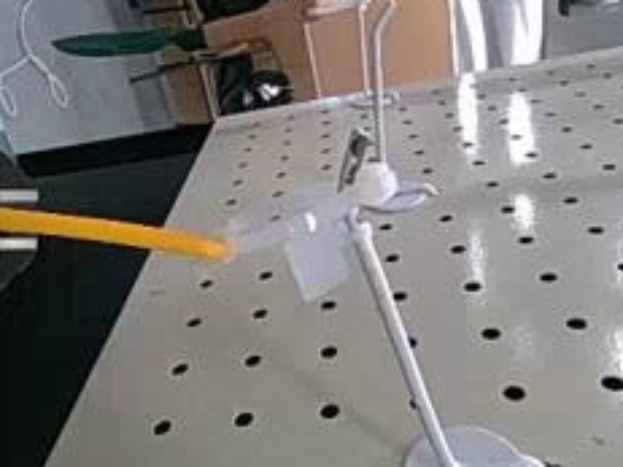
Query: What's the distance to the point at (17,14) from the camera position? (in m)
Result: 2.22 metres
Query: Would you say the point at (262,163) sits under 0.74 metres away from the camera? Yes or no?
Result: yes
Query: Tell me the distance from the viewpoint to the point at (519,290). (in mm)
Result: 233 millimetres
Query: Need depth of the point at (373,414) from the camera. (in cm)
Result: 19 centimetres
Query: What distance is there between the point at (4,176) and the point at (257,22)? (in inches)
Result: 143 inches
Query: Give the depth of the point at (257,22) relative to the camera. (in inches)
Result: 139 inches
